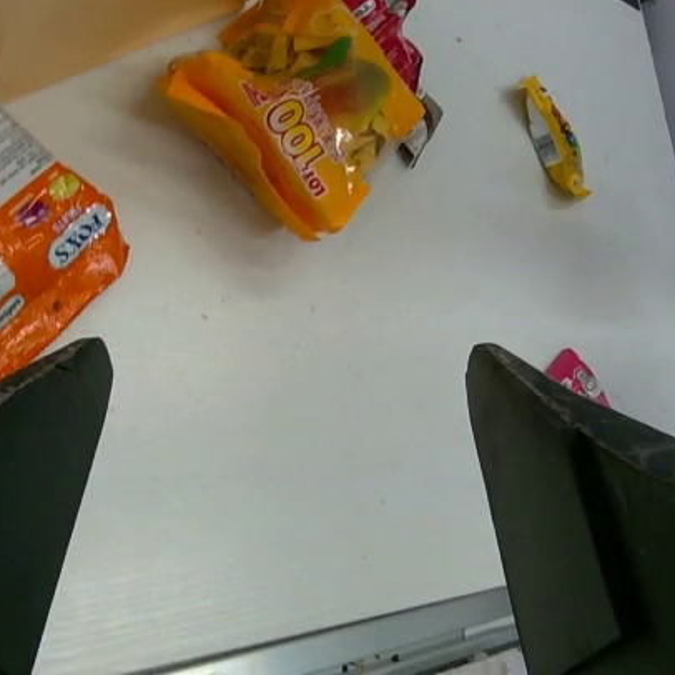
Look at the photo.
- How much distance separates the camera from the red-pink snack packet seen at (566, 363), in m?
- 0.583 m
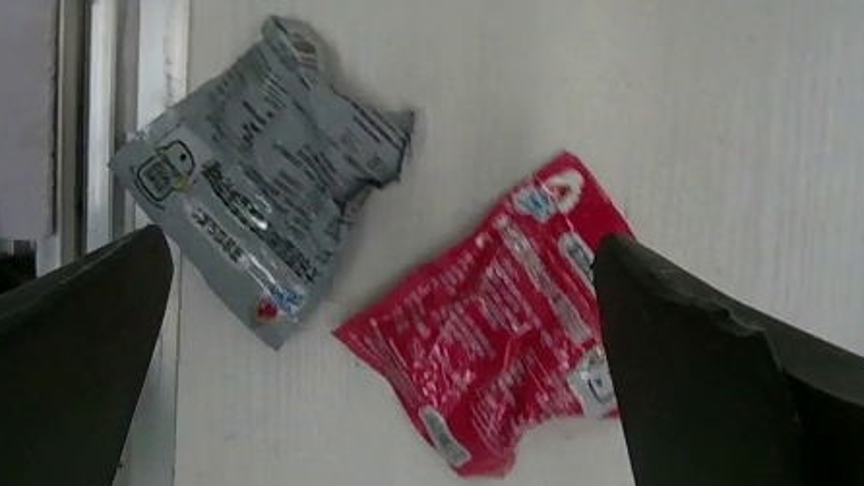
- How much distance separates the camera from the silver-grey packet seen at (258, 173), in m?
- 0.258 m
